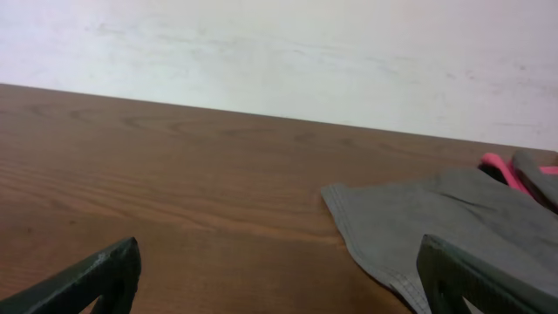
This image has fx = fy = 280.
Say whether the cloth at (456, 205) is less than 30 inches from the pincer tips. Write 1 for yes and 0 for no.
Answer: 1
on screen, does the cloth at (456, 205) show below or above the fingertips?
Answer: above
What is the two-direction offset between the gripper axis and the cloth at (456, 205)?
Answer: right by 9.3 inches and down by 5.6 inches
